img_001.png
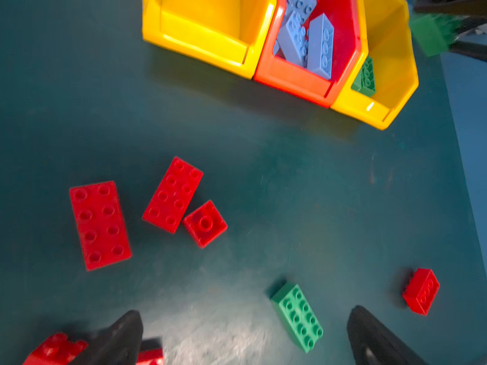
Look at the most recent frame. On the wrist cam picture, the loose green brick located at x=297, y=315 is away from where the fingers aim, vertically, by 5.0 inches down.
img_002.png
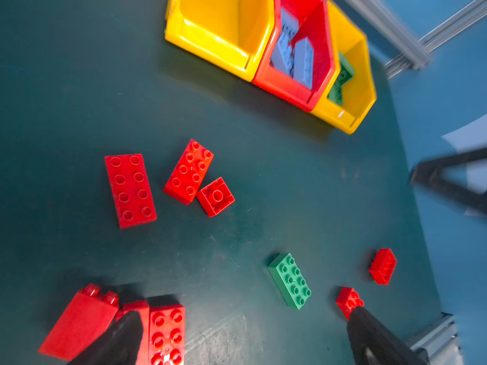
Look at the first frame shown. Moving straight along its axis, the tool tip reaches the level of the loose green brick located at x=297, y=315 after 3.4 inches.
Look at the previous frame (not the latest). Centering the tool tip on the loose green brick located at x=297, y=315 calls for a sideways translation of 2.5 inches to the right.
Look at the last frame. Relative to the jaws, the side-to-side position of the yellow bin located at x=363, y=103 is 9.1 inches to the right.
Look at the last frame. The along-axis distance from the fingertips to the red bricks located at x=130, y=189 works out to 4.5 inches.
